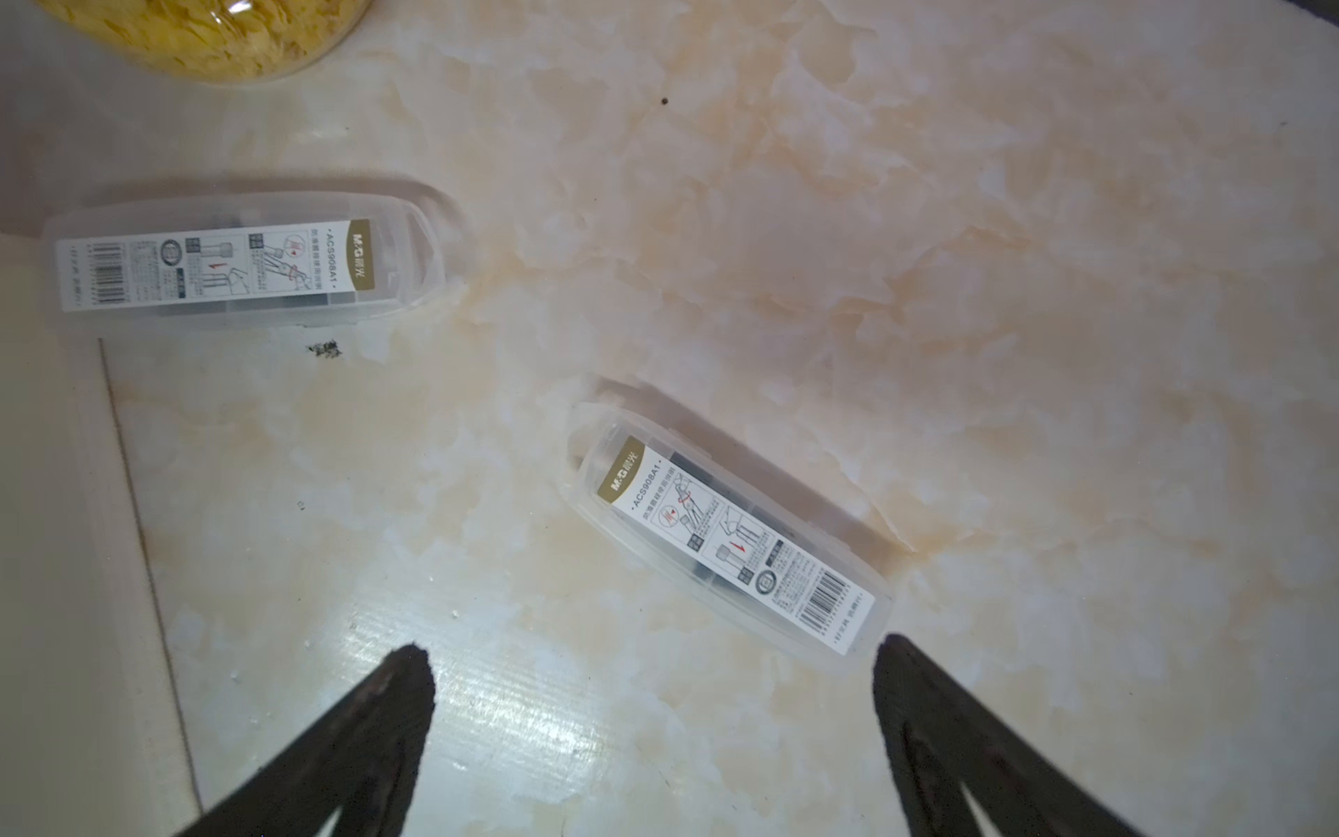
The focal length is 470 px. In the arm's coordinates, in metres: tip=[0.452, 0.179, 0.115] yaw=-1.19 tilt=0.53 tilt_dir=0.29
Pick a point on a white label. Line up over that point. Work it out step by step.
White label: pixel (662, 498)
Spot straight below the gripper: (644, 554)
Error right in the image: about 0.006 m
Error up in the image: about 0.023 m
Image right, in the arm's axes = (cos(yaw), sin(yaw)) = (cos(-1.19), sin(-1.19)) = (0.372, -0.928)
Image up, in the arm's axes = (-sin(yaw), cos(yaw)) = (0.928, 0.372)
Move = error right * image right + error up * image up = 0.006 * (0.372, -0.928) + 0.023 * (0.928, 0.372) = (0.024, 0.003) m
New position = tip + move = (0.452, 0.179) + (0.024, 0.003) = (0.476, 0.182) m
Distance to move = sqrt(0.024^2 + 0.003^2) = 0.024 m
Lined up before the move (within 0.02 m)? 0.024 >= 0.02, so no
